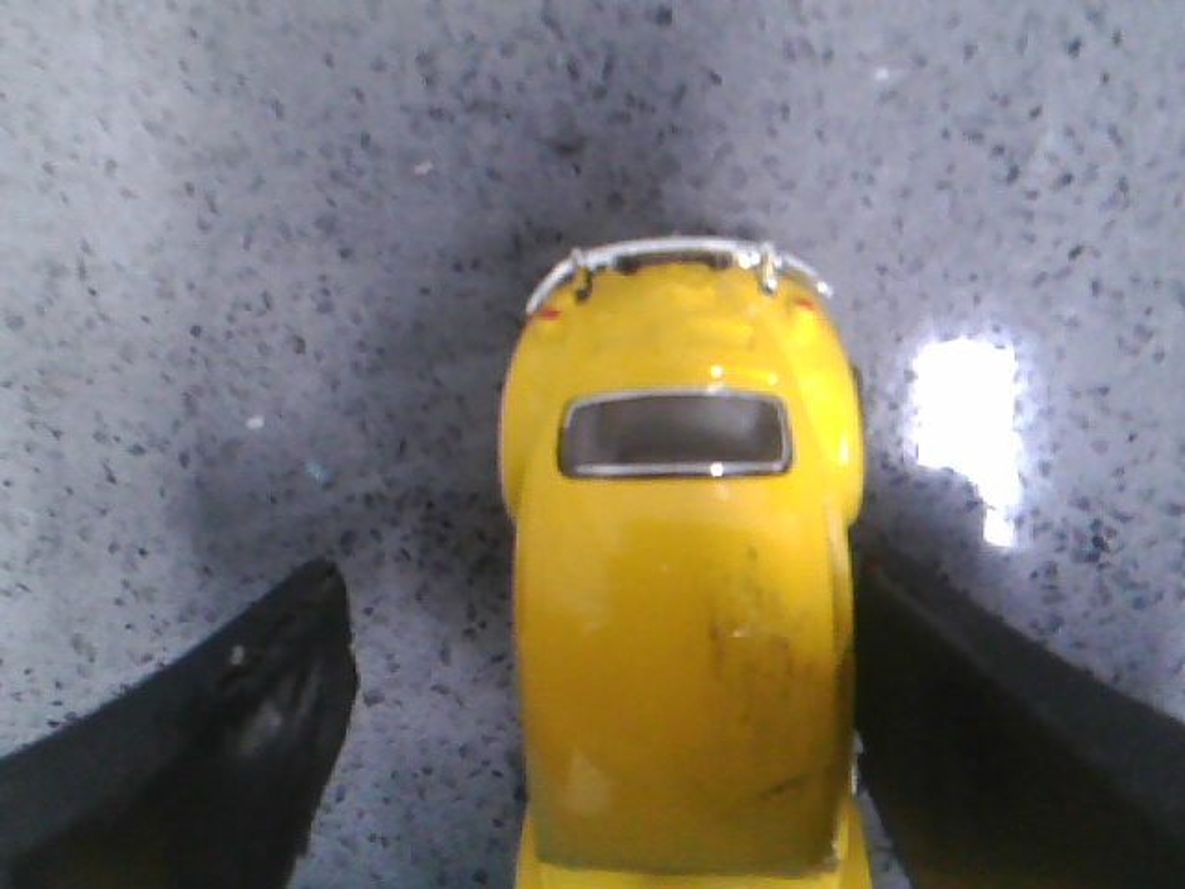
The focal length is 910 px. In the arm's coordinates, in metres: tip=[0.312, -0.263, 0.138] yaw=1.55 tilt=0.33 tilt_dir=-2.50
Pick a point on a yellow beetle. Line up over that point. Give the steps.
Yellow beetle: pixel (680, 443)
Where the gripper would land: (590, 667)
Error right in the picture ~ 0.012 m
Error up in the picture ~ 0.032 m
Picture right, in the arm's axes = (cos(yaw), sin(yaw)) = (cos(1.55), sin(1.55)) = (0.021, 1.000)
Picture up, in the arm's axes = (-sin(yaw), cos(yaw)) = (-1.000, 0.021)
Move = error right * picture right + error up * picture up = 0.012 * (0.021, 1.000) + 0.032 * (-1.000, 0.021) = (-0.032, 0.013) m
New position = tip + move = (0.312, -0.263) + (-0.032, 0.013) = (0.280, -0.250) m
Distance to move = sqrt((-0.032)**2 + 0.013**2) = 0.035 m
Lined up before moving (within 0.02 m)? 0.035 >= 0.02, so no
